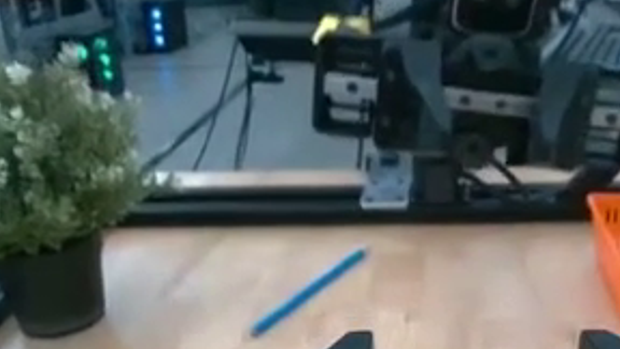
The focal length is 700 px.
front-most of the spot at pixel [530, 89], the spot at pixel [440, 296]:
spot at pixel [530, 89]
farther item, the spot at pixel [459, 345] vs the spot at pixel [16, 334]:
spot at pixel [16, 334]
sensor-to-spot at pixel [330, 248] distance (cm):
69.0
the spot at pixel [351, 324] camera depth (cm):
55.2
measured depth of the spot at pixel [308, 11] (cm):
118.7
